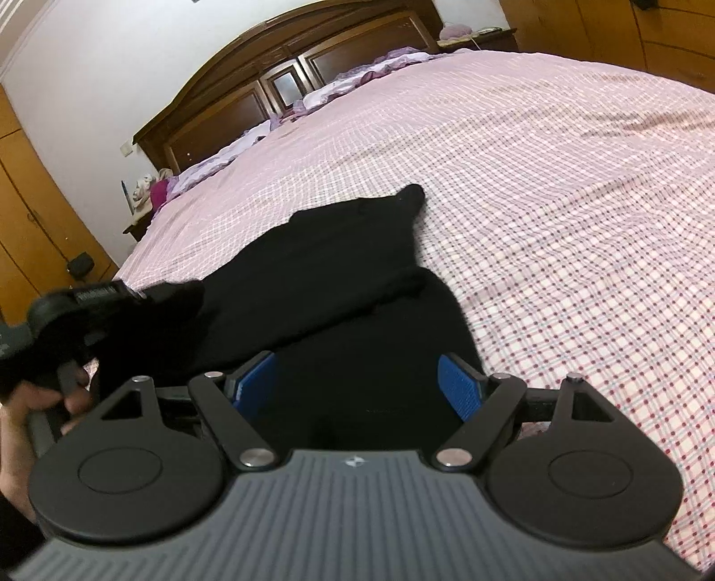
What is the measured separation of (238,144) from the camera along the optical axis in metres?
1.585

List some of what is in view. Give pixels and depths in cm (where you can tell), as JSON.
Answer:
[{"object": "nightstand", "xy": [139, 229]}, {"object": "dark wooden headboard", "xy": [277, 76], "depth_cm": 173.2}, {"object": "bedcover", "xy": [559, 201], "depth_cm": 23.0}]

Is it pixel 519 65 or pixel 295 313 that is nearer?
pixel 295 313

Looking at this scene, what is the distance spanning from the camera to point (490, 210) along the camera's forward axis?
0.261 metres

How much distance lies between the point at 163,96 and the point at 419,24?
5.718 ft

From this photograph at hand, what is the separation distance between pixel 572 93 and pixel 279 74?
1.851 meters

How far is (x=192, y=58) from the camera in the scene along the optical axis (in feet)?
5.343

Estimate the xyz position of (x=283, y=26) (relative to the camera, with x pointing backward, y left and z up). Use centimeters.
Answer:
(-159.6, 46.7, 157.9)

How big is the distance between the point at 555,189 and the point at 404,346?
18.8cm

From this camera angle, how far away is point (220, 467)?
52 mm

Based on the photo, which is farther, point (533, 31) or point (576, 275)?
point (533, 31)

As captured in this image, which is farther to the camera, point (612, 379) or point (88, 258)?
point (88, 258)

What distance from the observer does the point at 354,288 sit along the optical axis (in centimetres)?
25.6

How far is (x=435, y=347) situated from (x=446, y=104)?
55.4cm

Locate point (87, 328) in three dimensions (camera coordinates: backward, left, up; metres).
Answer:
(-0.205, 0.221, -0.039)

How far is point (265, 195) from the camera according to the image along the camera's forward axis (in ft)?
1.785

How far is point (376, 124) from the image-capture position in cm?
65.8

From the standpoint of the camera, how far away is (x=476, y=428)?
67mm
